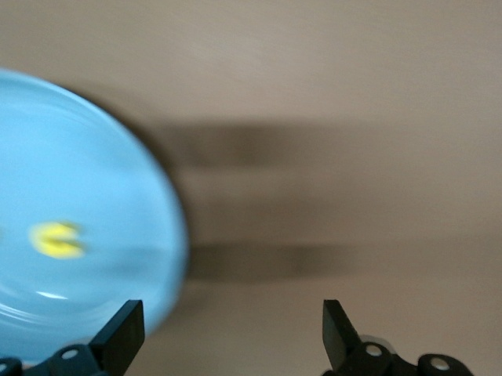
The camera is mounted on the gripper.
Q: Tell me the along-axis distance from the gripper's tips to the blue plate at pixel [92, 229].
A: Approximately 4.6 centimetres
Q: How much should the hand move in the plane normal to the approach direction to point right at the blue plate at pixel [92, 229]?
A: 10.0 centimetres left / 3.2 centimetres up
